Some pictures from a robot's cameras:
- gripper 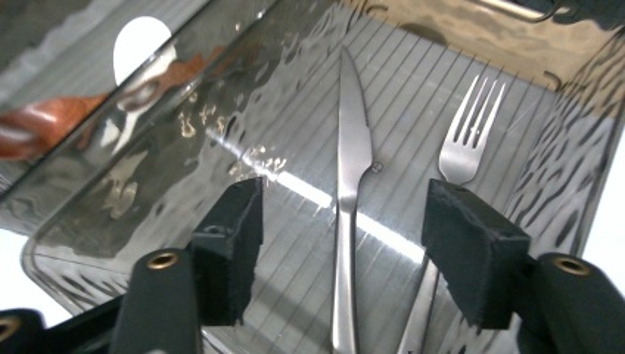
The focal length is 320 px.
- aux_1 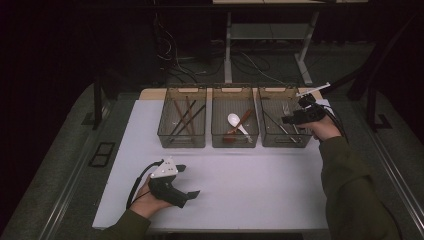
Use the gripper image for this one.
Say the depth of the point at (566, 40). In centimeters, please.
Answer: 19.6cm
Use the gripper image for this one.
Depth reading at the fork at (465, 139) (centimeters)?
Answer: 20.1cm
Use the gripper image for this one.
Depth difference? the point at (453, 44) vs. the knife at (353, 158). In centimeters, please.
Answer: 3.8cm
